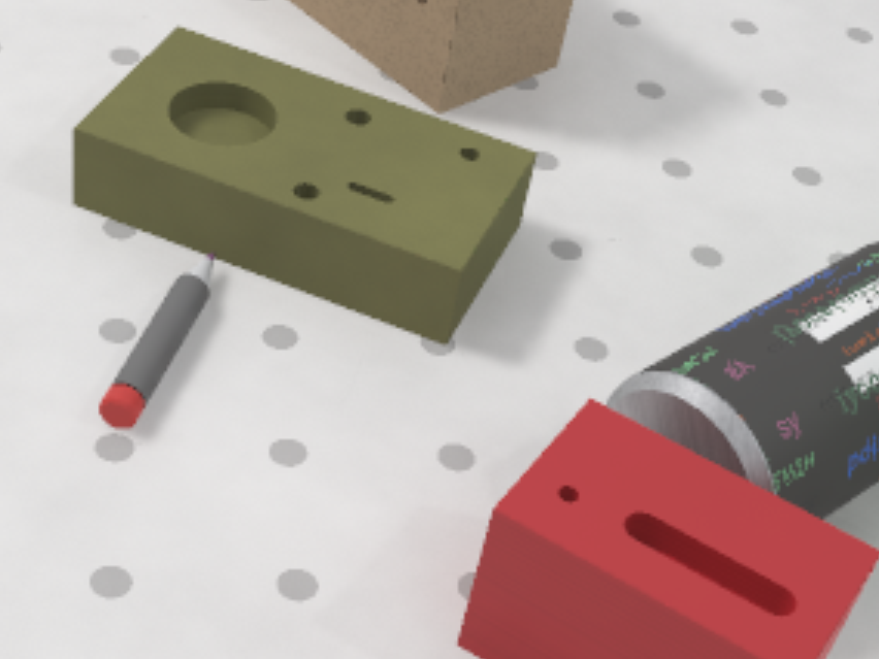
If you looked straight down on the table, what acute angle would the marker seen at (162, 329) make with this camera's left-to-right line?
~75°
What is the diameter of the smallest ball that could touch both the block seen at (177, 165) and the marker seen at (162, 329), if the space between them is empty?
~5 millimetres
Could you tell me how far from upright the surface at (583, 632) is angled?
~0°
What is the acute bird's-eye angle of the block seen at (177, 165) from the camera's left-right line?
~21°
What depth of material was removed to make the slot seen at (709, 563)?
~10 millimetres
